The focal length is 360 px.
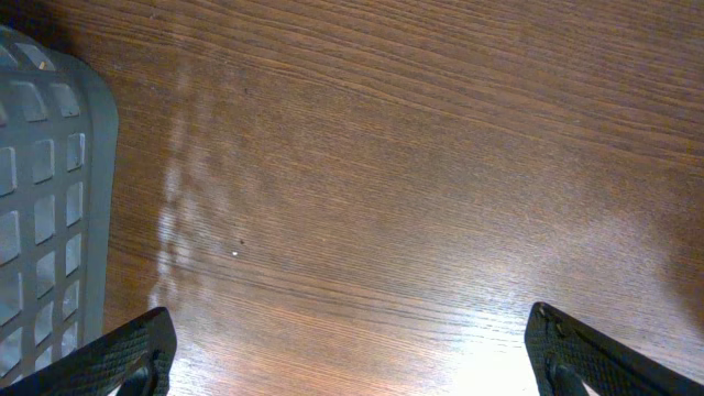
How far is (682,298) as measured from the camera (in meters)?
0.26

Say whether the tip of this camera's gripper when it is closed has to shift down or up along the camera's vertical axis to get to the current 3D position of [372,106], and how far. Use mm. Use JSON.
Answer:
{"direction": "up", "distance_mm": 94}

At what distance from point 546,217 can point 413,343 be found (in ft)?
0.47

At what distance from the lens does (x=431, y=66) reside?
224mm

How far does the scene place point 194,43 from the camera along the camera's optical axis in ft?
0.76

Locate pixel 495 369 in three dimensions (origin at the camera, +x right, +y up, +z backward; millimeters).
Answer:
(116, -139, -290)

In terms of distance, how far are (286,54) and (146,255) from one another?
194mm

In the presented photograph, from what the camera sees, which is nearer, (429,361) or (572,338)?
(572,338)

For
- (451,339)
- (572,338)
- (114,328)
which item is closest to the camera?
(572,338)

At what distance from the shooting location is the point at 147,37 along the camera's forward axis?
23.3 centimetres

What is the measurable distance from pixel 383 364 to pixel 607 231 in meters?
0.20

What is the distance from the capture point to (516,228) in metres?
0.25

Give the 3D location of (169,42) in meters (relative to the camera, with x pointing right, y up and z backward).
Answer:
(-0.121, 0.103, -0.233)

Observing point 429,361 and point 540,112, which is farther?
point 429,361

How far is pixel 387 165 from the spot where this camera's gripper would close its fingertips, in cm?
16.2

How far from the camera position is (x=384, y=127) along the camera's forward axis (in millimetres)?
238

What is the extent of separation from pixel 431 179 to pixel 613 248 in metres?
0.14

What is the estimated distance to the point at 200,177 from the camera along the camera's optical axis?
261 millimetres

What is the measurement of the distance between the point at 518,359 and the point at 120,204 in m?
0.34

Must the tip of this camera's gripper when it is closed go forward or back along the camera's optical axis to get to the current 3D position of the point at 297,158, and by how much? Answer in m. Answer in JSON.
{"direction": "forward", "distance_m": 0.154}

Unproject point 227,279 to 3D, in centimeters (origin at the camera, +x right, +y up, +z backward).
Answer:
(-10.1, -6.5, -28.6)

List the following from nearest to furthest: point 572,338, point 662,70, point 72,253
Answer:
point 572,338, point 662,70, point 72,253

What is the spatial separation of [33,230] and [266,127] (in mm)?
145

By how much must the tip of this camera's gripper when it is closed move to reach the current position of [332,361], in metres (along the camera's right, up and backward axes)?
(-0.017, -0.104, -0.207)

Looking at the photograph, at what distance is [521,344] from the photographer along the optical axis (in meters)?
0.28

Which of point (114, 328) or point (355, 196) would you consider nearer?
point (355, 196)

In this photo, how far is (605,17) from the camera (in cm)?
20.6
